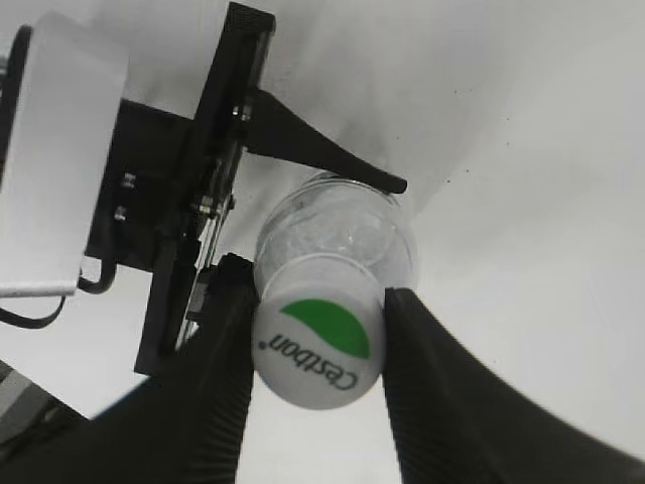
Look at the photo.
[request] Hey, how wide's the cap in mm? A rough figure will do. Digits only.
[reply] 29
